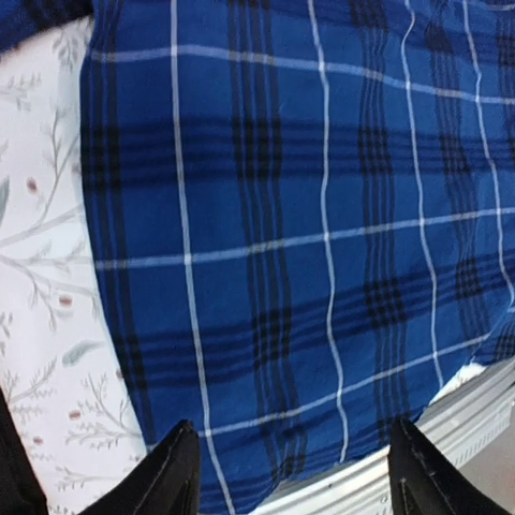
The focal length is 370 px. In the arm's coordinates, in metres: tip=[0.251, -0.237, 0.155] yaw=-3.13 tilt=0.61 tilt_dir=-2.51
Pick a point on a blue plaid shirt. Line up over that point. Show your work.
Blue plaid shirt: pixel (322, 181)
Spot straight below the gripper: (183, 318)
Error right in the image ≈ 0.101 m
Error up in the image ≈ 0.085 m
Image right, in the arm's axes = (cos(yaw), sin(yaw)) = (cos(-3.13), sin(-3.13)) = (-1.000, -0.012)
Image up, in the arm's axes = (-sin(yaw), cos(yaw)) = (0.012, -1.000)
Move = error right × image right + error up × image up = 0.101 × (-1.000, -0.012) + 0.085 × (0.012, -1.000) = (-0.100, -0.086) m
New position = tip + move = (0.251, -0.237) + (-0.100, -0.086) = (0.151, -0.323) m
Length of the move = √((-0.100)² + (-0.086)²) = 0.132 m
Lined up already (within 0.02 m)? 0.132 ≥ 0.02, so no
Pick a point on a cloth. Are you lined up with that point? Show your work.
Cloth: pixel (16, 107)
Spot straight below the gripper: (183, 318)
Error right in the image ≈ -0.102 m
Error up in the image ≈ 0.130 m
Image right, in the arm's axes = (cos(yaw), sin(yaw)) = (cos(-3.13), sin(-3.13)) = (-1.000, -0.012)
Image up, in the arm's axes = (-sin(yaw), cos(yaw)) = (0.012, -1.000)
Move = error right × image right + error up × image up = -0.102 × (-1.000, -0.012) + 0.130 × (0.012, -1.000) = (0.104, -0.129) m
New position = tip + move = (0.251, -0.237) + (0.104, -0.129) = (0.355, -0.366) m
Length of the move = √(0.104² + (-0.129)²) = 0.166 m
Lined up (within 0.02 m)? 0.166 ≥ 0.02, so no
